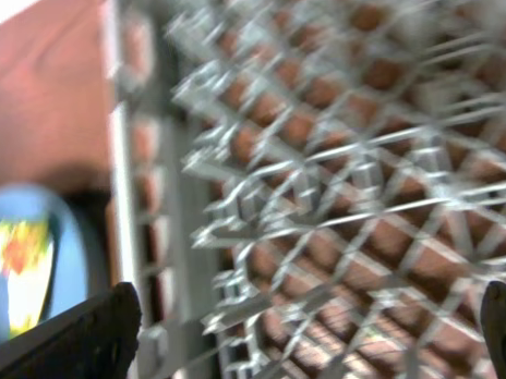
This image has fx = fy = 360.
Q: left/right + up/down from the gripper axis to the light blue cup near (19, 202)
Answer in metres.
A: 0.296 m to the left and 0.098 m down
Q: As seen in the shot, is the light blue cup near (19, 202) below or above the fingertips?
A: Above
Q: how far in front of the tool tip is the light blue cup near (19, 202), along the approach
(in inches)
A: About 9.8 in
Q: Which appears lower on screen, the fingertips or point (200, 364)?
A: Point (200, 364)
